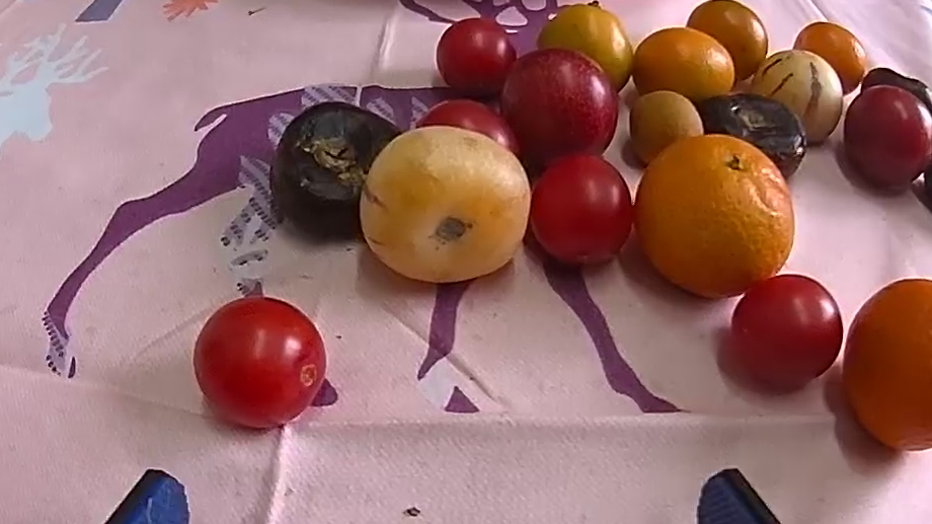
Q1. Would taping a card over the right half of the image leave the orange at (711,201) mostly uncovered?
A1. No

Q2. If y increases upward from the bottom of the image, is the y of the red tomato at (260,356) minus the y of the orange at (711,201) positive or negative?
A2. Negative

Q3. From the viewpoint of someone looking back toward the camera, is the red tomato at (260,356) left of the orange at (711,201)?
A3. No

